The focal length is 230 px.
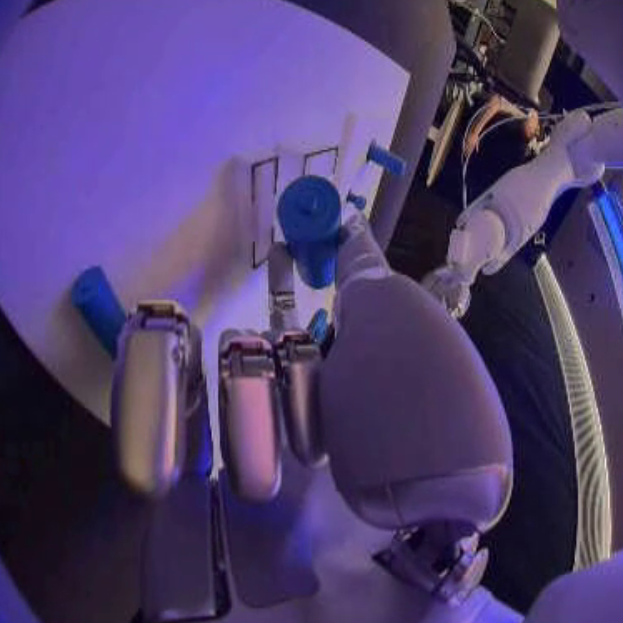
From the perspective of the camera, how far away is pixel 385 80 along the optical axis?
18.0cm

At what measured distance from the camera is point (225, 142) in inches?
3.57

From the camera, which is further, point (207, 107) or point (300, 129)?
point (300, 129)

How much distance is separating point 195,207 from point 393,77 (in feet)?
0.804

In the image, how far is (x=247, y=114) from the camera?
92 millimetres

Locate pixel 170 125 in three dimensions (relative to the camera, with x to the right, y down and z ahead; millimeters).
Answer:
(-55, -56, 66)

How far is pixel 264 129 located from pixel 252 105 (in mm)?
14

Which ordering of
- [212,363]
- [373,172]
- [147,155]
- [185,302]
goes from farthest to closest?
[373,172] → [212,363] → [185,302] → [147,155]

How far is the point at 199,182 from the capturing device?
90 mm

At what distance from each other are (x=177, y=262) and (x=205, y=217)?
0.074ft

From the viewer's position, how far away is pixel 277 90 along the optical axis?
9.7 centimetres

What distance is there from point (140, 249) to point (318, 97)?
12.8cm

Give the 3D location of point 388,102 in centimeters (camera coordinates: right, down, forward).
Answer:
(8.7, -19.7, 21.0)

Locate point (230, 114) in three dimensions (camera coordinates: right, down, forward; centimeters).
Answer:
(-3.9, -7.2, 8.5)

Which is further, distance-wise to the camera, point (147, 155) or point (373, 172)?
point (373, 172)

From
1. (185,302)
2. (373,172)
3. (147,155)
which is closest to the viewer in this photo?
(147,155)

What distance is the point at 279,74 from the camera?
92mm

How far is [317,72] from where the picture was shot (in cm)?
11.1

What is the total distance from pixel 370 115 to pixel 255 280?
17.4cm

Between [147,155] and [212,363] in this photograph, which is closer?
[147,155]

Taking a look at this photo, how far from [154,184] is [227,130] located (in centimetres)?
3.9

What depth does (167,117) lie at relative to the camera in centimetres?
6.3

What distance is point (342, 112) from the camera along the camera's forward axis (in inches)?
6.01
